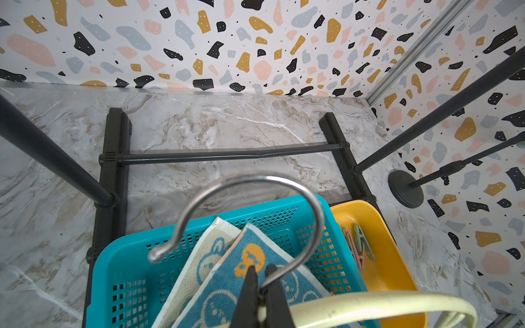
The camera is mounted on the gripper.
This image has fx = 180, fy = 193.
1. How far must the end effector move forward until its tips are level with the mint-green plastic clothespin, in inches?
That'd be 10.0 in.
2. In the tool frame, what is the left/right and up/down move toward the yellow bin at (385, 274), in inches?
Move the gripper 10.9 in right and 11.2 in down.
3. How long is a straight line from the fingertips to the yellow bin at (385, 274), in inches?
17.6 in away.
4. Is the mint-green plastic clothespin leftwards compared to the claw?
No
